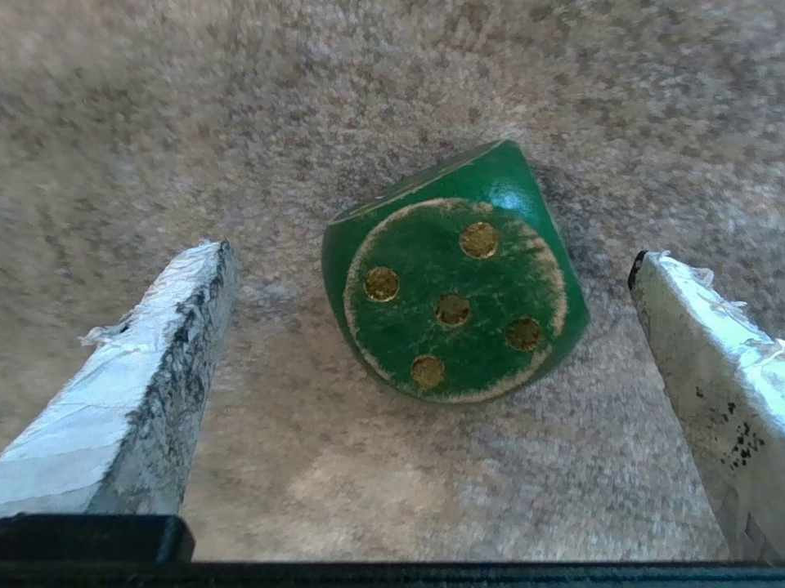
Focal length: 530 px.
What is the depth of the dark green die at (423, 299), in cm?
11.2
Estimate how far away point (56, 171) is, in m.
0.172
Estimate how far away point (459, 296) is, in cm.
11.0
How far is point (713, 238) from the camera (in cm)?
14.8
